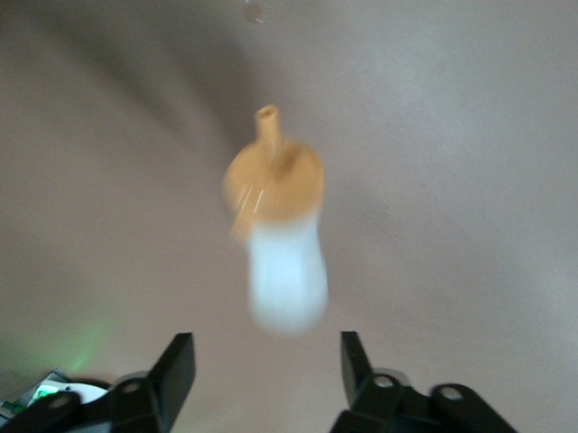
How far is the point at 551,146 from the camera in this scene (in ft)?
1.075

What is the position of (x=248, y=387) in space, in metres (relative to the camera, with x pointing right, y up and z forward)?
(-0.066, -0.266, 0.546)

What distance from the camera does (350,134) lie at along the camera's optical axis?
336mm

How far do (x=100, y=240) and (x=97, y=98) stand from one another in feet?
0.566

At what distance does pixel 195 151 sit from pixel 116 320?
0.293m

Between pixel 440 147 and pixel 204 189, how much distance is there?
244 mm

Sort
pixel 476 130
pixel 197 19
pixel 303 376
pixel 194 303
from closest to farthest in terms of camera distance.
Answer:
1. pixel 197 19
2. pixel 476 130
3. pixel 194 303
4. pixel 303 376

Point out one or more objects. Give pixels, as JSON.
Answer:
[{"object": "sauce bottle", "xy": [285, 239]}]

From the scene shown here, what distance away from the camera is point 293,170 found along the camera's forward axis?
303mm

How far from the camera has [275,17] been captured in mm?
291

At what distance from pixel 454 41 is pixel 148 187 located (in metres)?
0.327

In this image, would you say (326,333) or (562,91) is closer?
(562,91)

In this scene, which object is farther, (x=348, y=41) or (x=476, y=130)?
(x=476, y=130)

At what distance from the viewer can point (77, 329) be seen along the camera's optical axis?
19.94 inches

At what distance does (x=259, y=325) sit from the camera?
475 millimetres

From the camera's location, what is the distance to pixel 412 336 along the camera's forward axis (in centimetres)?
46.6

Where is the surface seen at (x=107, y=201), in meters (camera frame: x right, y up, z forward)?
(-0.208, 0.019, 0.393)

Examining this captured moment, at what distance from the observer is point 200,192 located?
37.9 cm
